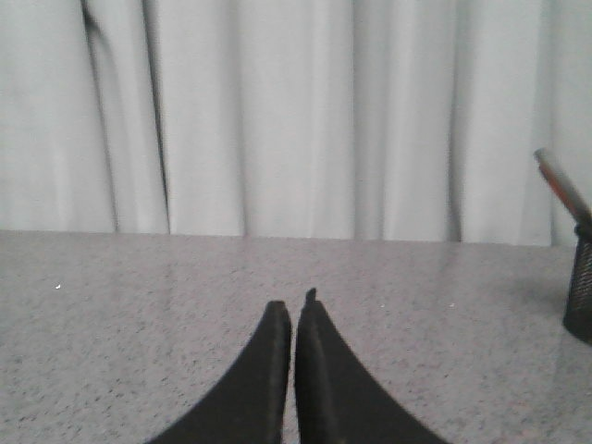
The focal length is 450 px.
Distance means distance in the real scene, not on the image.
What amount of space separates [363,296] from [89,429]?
27.8 cm

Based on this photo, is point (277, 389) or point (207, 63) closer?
point (277, 389)

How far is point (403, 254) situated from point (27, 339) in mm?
424

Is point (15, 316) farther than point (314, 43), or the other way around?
point (314, 43)

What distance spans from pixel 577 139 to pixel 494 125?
144 millimetres

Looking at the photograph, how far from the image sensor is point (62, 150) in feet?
2.000

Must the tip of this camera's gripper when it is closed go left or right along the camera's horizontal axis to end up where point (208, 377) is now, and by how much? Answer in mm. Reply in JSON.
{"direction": "left", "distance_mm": 64}

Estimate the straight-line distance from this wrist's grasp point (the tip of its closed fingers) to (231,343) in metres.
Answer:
0.283

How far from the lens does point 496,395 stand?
0.331m

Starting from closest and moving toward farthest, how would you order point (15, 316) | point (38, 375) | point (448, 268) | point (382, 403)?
point (382, 403) → point (38, 375) → point (15, 316) → point (448, 268)

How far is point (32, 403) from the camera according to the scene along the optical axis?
1.012 ft

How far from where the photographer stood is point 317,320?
99mm

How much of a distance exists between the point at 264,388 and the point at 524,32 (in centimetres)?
62.2

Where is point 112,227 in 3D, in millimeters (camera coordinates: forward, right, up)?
(643, -258, -33)

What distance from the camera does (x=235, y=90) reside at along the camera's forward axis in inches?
24.05

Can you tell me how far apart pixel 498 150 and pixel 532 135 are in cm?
4.5

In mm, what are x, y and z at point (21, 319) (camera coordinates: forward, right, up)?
(414, -247, -104)

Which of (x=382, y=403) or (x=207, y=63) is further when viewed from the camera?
(x=207, y=63)

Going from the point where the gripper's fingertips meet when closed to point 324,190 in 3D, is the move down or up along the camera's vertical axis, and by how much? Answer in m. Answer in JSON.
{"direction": "up", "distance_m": 0.051}

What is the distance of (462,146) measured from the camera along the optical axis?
636mm

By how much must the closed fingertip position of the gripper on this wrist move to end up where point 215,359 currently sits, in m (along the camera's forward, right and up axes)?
(0.243, -0.063, -0.089)

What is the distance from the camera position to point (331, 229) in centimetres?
64.1

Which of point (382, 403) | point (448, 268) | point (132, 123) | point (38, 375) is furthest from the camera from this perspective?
point (132, 123)

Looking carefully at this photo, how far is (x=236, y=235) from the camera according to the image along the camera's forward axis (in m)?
0.644

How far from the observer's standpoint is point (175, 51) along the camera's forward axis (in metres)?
0.583

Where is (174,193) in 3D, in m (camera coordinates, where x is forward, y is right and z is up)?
(0.629, -0.168, 0.013)

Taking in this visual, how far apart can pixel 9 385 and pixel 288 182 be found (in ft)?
1.335
